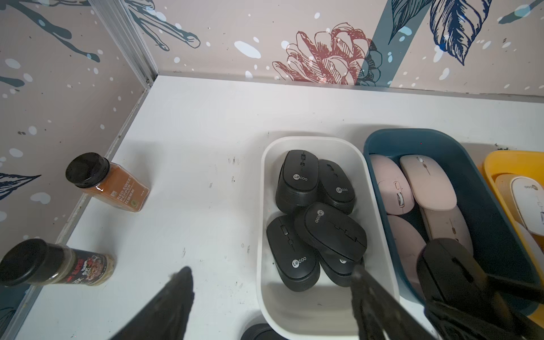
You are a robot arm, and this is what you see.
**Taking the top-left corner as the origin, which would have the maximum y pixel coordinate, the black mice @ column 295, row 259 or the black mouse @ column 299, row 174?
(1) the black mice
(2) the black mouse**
1

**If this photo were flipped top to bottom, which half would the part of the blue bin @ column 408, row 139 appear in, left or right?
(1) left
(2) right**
2

